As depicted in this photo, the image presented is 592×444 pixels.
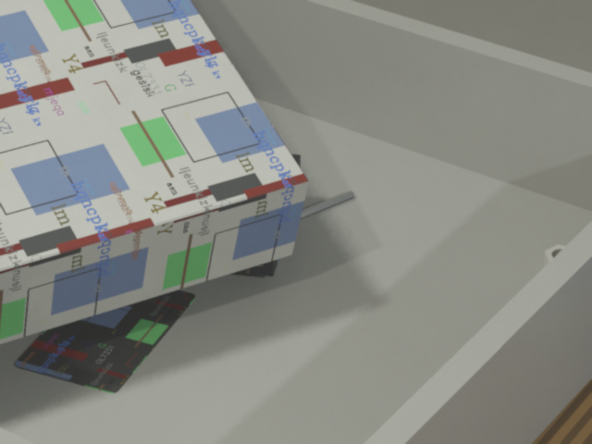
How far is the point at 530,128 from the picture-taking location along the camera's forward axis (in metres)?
1.089

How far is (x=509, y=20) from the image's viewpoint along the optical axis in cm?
266.8

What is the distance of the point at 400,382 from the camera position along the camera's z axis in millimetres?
969

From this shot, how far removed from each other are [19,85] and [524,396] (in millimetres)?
277

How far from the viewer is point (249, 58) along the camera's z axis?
118.0 cm

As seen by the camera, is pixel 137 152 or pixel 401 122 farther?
pixel 401 122

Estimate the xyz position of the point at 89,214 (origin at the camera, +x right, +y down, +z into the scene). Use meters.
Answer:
(-0.092, -0.004, 0.937)

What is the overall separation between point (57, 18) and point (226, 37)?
185mm

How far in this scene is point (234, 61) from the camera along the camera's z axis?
1.188 meters

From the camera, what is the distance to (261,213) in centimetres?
97.2

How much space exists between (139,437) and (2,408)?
0.219ft

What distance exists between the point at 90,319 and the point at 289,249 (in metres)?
0.102

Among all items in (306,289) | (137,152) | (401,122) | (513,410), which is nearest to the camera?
(513,410)

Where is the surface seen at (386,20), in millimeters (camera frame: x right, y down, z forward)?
(48, -107, 1116)

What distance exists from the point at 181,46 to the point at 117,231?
4.86 inches

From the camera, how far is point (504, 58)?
1.080m

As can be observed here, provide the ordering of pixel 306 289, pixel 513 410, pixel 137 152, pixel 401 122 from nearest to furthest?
1. pixel 513 410
2. pixel 137 152
3. pixel 306 289
4. pixel 401 122

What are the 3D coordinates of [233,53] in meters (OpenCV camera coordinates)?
(-0.035, -0.095, 1.185)

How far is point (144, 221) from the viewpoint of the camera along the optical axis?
93.9 cm

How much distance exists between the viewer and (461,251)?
1.061m

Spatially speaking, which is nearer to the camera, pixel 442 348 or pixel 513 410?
pixel 513 410

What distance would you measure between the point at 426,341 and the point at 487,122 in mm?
158

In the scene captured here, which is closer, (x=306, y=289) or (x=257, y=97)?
(x=306, y=289)
